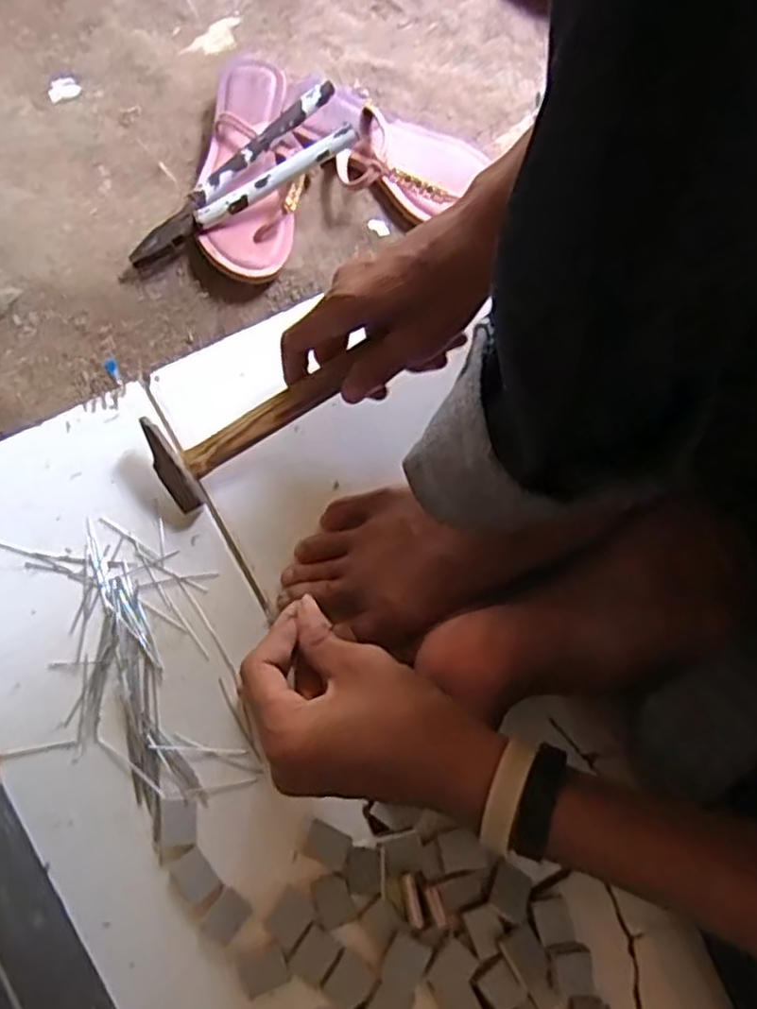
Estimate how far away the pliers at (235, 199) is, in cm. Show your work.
Edge pixels: (128, 258), (350, 125)
True size across the view ~ 22.4 cm
Size in the image = sqrt((350 - 128)**2 + (258 - 125)**2) = 259 px
Focal length ~ 730 px
Distance = focal length * true size / size in the image = 730 * 22.4 / 259 = 63.1 cm
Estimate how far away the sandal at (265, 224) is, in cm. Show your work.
Edge pixels: (254, 56), (241, 283)
True size across the view ~ 20.6 cm
Size in the image = sqrt((254 - 241)**2 + (283 - 56)**2) = 227 px
Distance = focal length * true size / size in the image = 730 * 20.6 / 227 = 66.2 cm
